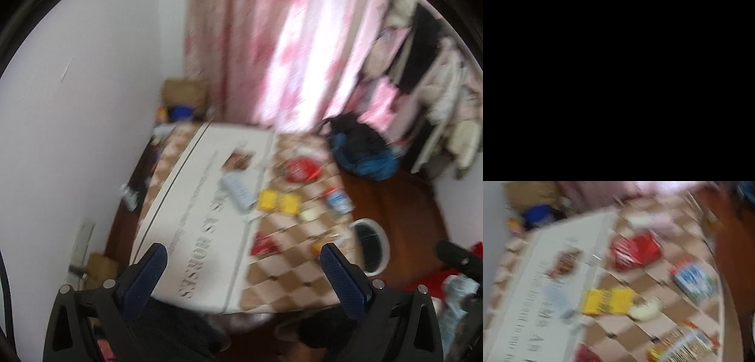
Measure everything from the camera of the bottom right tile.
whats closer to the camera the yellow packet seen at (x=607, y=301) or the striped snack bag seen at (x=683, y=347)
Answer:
the striped snack bag
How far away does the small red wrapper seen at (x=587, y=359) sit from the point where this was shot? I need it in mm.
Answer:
468 millimeters
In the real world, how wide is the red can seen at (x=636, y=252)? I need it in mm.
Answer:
101 millimeters
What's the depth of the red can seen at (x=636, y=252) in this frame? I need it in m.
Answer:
0.500 meters
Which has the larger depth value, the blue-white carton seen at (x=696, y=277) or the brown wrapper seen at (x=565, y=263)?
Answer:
the brown wrapper
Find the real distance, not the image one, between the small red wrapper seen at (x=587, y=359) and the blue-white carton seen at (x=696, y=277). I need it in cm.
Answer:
25.4 centimeters
